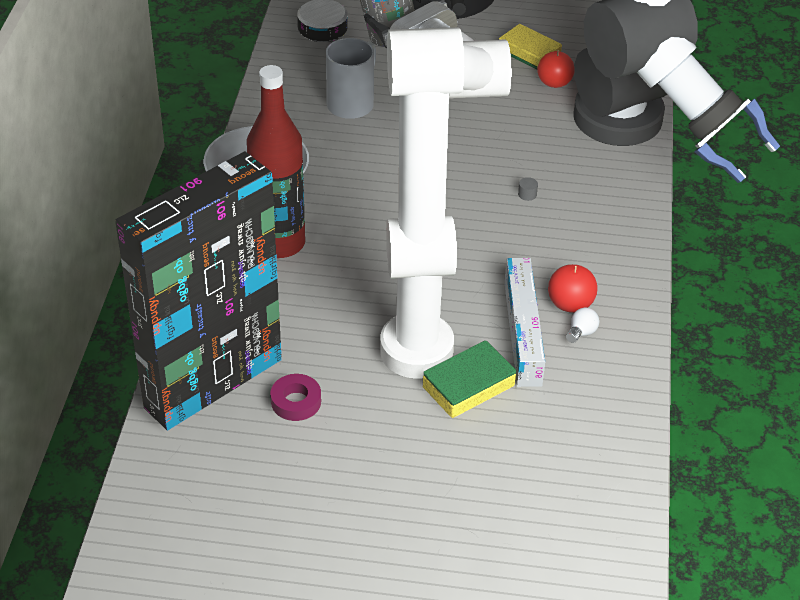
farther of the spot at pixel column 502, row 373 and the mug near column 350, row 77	The mug near column 350, row 77
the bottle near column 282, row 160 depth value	205 centimetres
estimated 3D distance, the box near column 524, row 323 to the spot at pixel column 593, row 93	49 centimetres
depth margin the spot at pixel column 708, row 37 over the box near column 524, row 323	170 centimetres
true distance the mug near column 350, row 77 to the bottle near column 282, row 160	35 centimetres
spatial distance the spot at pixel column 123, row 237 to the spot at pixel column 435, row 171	38 centimetres
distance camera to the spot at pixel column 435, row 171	181 centimetres
